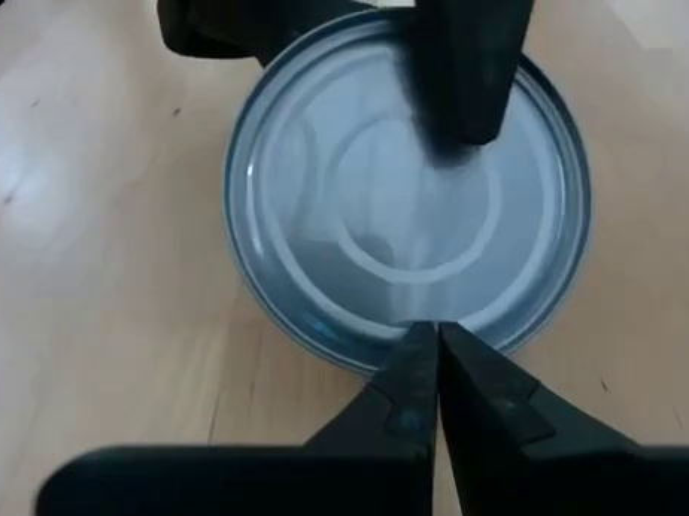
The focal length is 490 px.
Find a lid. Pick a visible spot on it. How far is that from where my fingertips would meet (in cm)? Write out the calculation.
Where the fingertips would meet: pixel (430, 350), depth ≈ 10.9 cm
Lid: pixel (394, 233), depth ≈ 11.5 cm
Ahead = object depth - fingertip depth = 11.5 - 10.9 = 0.6 cm
Right of the fingertips ≈ -0.8 cm
Down from the fingertips ≈ -2.7 cm
Total distance = √(ahead² + right² + down²) = √(0.6² + (-0.8)² + (-2.7)²) = 2.9 cm
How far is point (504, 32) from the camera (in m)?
0.102
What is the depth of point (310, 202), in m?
0.113
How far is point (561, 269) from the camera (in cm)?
12.0
